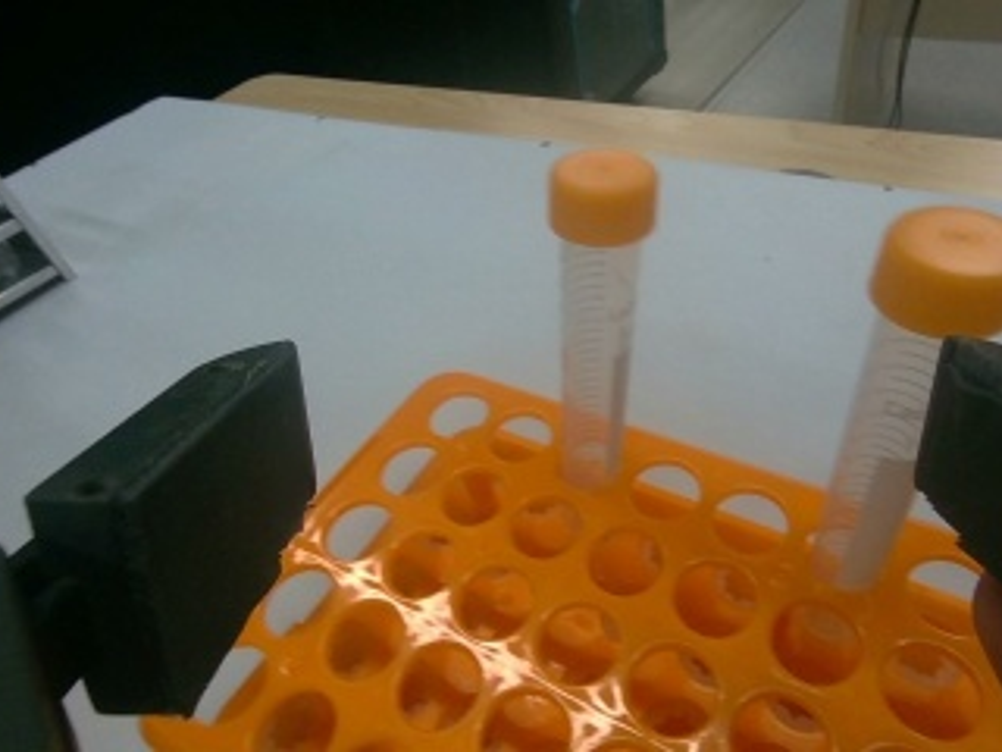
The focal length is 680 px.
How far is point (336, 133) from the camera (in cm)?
48.8
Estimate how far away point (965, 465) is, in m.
0.081
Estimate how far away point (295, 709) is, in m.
0.149
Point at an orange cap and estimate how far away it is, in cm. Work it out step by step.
Pixel: (956, 261)
Edge pixels: (933, 334), (973, 212)
Size in the image = √((973 − 933)² + (334 − 212)²) = 128 px
True size ≈ 2.0 cm
Distance from the camera = focal length × true size ÷ size in the image = 680 × 2.0 ÷ 128 = 10.6 cm
